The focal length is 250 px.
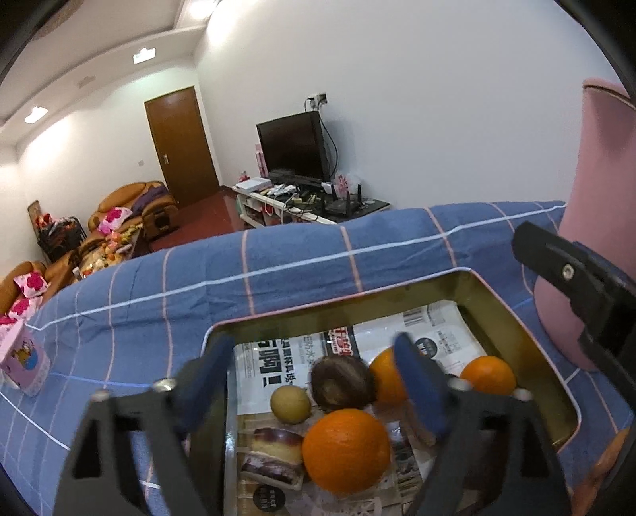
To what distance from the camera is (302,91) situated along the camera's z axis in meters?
1.33

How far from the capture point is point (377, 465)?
0.08 metres

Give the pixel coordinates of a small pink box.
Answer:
(20,361)

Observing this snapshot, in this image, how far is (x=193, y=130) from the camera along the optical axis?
10.717 ft

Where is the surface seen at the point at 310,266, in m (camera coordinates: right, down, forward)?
(0.000, -0.004, 0.199)

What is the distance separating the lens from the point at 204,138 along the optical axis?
11.338 feet

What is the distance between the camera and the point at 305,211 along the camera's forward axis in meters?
1.31

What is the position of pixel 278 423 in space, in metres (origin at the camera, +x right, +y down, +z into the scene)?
(-0.021, 0.100, 0.136)

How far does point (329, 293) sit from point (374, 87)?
1.21 metres

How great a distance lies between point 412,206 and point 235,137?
248.1 centimetres

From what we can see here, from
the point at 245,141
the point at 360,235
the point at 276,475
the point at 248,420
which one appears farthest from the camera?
the point at 245,141

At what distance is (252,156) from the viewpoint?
8.084 ft

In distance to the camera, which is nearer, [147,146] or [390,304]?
[390,304]

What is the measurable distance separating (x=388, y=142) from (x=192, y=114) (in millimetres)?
3741

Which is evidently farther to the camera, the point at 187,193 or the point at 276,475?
the point at 187,193

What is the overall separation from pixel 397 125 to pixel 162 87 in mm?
4045

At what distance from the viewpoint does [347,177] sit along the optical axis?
139.0 centimetres

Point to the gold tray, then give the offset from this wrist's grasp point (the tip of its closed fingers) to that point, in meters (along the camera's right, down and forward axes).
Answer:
(516, 325), offset (0.129, -0.001, -0.021)

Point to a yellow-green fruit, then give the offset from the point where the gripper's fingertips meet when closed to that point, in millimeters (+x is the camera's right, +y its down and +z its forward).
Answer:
(289, 402), offset (-12, 41, -5)

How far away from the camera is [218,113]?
8.921 feet

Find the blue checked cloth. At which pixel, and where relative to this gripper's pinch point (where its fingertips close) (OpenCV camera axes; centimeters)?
[278, 278], offset (-2.7, -2.9, 6.9)

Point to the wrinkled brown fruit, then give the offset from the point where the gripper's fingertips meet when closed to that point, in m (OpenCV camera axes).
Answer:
(341, 381), offset (0.017, 0.027, -0.005)
